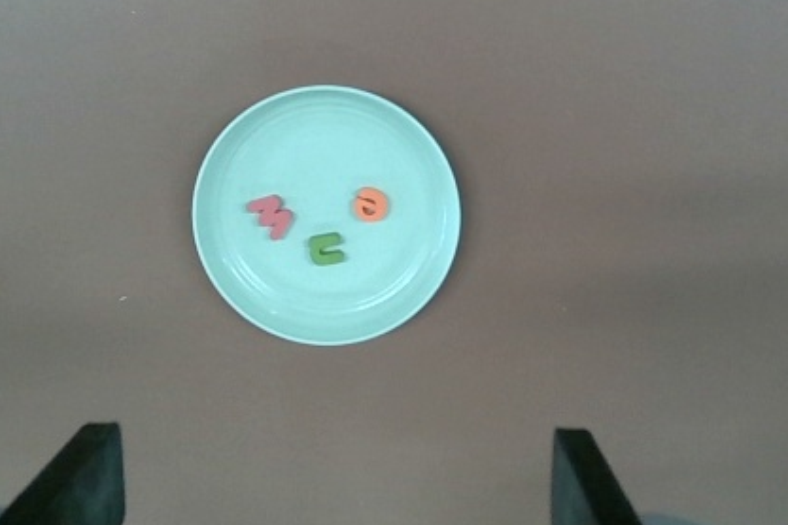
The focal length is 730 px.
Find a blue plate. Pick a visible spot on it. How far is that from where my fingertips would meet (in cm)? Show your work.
Where the fingertips would meet: pixel (343, 444), depth ≈ 16.4 cm
Blue plate: pixel (308, 146), depth ≈ 55.1 cm
Ahead = object depth − fingertip depth = 55.1 − 16.4 = 38.7 cm
Right of the fingertips ≈ -5.2 cm
Down from the fingertips ≈ -8.4 cm
Distance = √(ahead² + right² + down²) = √(38.7² + (-5.2)² + (-8.4)²) = 39.9 cm
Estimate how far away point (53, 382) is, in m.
0.60
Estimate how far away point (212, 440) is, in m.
0.60
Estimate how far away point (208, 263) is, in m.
0.55
